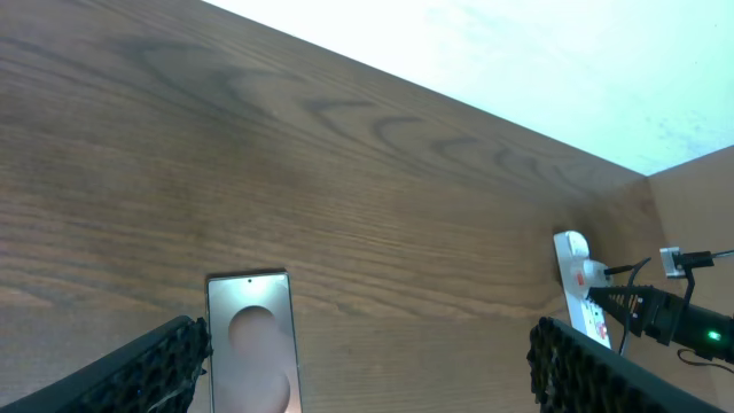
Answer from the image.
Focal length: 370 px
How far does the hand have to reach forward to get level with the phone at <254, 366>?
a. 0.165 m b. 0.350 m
a
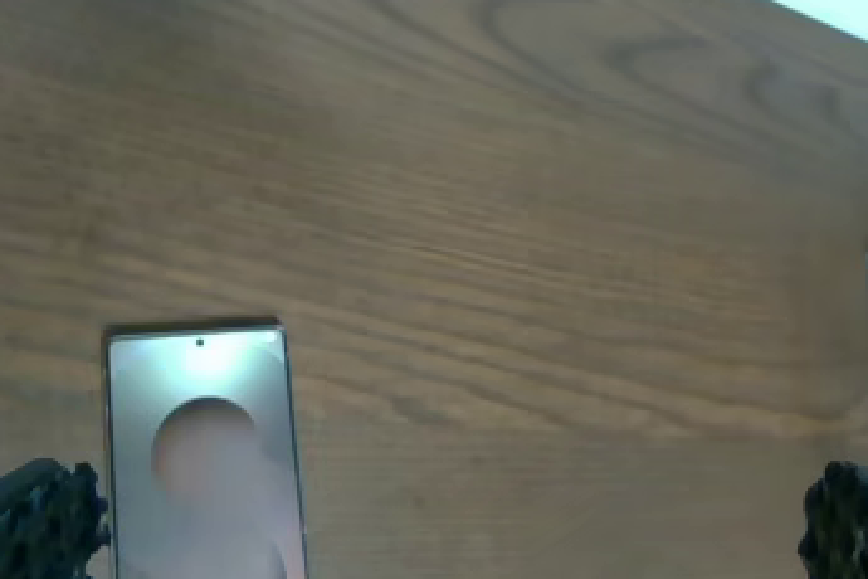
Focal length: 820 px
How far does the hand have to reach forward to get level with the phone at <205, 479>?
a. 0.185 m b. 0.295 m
a
